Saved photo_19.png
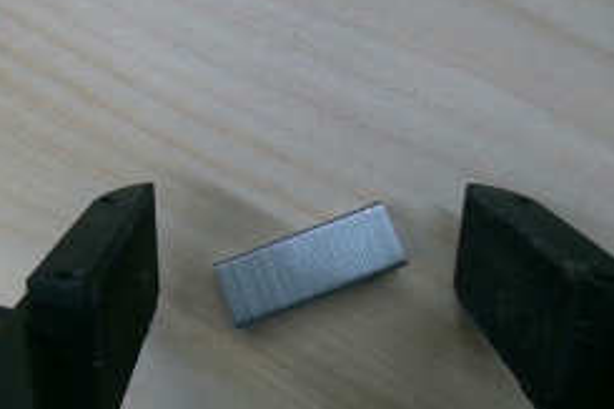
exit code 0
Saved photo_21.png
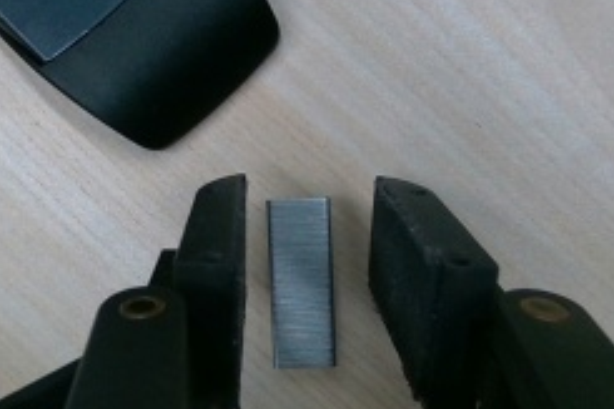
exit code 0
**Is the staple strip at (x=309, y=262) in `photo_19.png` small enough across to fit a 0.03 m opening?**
Yes

